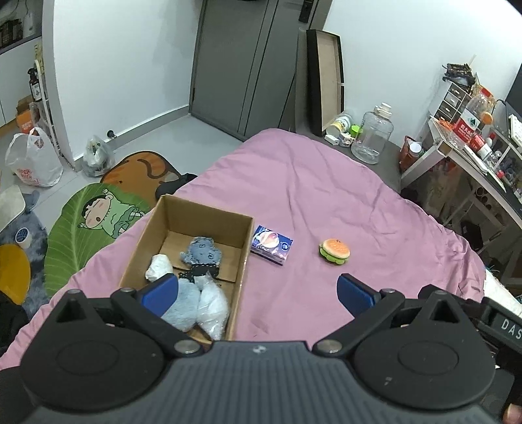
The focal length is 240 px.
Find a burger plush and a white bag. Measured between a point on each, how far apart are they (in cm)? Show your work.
Burger plush: at (334, 251), depth ≈ 45.1 cm
White bag: at (213, 310), depth ≈ 29.8 cm
Offset in the image plane ≈ 21.3 cm
Depth offset = 45.1 - 29.8 = 15.3 cm
Total distance = √(offset in the image plane² + depth offset²) = √(21.3² + 15.3²) = 26.2 cm
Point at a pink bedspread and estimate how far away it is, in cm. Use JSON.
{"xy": [326, 183], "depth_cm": 61.0}
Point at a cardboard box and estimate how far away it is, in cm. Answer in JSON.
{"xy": [203, 214], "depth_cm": 38.4}
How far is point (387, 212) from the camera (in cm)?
59.3
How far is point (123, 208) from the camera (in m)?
0.98
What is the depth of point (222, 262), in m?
0.41
